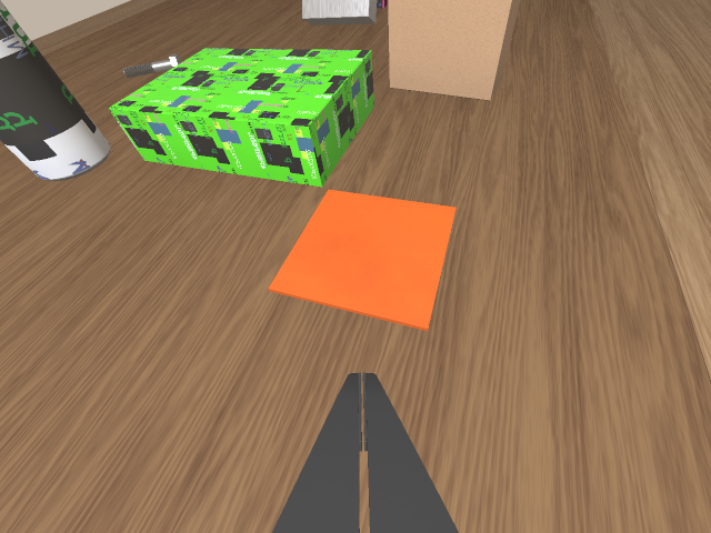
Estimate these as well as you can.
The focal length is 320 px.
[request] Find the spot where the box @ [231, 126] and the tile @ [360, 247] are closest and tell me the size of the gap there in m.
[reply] 0.008
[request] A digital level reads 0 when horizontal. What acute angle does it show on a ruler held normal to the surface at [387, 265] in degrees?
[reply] 90
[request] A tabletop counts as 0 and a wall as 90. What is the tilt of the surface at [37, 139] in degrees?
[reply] 90
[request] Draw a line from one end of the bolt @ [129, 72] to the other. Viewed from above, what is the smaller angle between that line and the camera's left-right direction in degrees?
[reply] 11
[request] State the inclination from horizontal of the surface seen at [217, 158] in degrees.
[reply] 90
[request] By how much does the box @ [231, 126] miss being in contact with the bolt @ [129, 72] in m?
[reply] 0.126
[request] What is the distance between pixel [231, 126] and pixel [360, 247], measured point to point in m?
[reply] 0.130
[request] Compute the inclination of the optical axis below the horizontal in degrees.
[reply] 51
